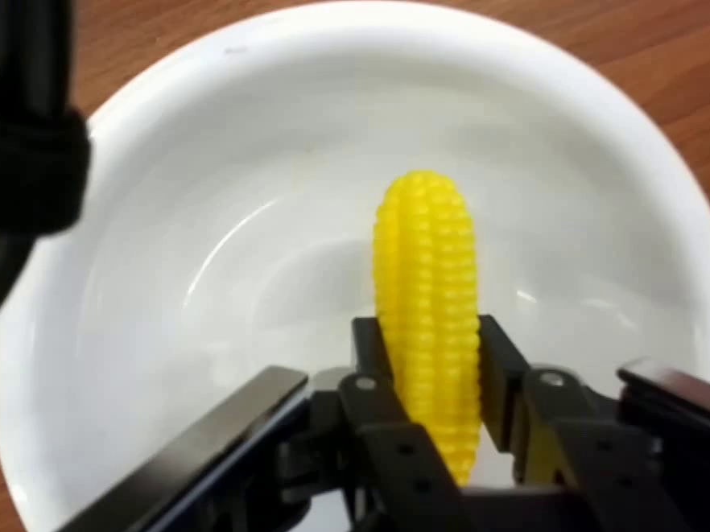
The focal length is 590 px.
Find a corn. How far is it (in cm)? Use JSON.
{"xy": [426, 265], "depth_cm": 15.3}
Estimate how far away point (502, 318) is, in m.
0.226
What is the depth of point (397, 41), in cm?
16.0
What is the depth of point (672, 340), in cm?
19.1
